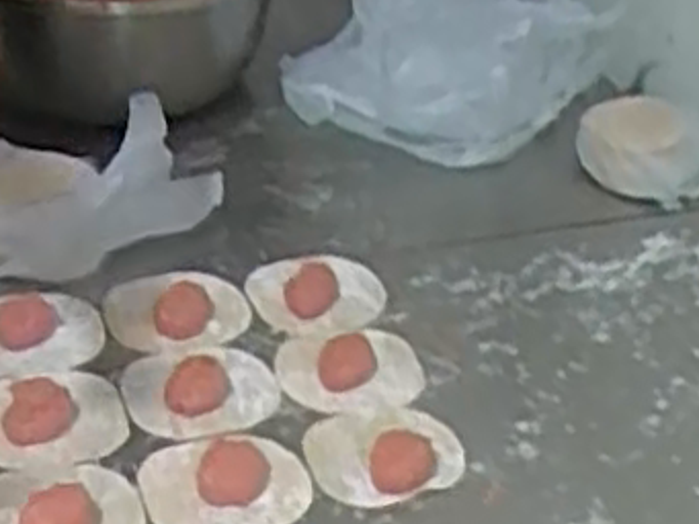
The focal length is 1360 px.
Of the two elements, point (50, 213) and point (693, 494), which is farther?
point (50, 213)

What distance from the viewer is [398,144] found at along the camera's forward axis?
1.038 m

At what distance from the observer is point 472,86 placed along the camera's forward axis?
1002mm

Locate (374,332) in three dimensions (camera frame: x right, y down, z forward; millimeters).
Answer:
(15, 44, 848)

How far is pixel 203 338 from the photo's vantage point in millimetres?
830

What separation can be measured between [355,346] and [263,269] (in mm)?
106

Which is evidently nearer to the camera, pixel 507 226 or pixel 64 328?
pixel 64 328

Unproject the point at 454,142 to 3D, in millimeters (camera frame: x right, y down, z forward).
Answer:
(79, -91, 1026)

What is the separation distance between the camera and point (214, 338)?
0.836m

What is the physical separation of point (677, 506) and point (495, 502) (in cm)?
10.1

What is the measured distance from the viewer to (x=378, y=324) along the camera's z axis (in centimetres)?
85.6

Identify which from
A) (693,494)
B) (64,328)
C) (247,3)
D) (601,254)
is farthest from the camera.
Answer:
(247,3)

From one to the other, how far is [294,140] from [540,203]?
20.9 cm

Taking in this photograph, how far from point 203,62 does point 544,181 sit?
0.291 m

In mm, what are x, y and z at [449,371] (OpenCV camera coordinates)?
(62, 67, 832)

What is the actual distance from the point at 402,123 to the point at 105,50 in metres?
0.231

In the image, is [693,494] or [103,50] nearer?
[693,494]

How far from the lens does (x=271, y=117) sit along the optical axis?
43.66 inches

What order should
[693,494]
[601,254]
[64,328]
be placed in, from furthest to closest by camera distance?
[601,254]
[64,328]
[693,494]

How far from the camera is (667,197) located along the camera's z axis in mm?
973

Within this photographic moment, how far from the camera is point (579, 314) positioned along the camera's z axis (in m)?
0.881

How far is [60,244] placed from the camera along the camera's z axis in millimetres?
898

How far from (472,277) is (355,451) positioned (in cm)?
18.4
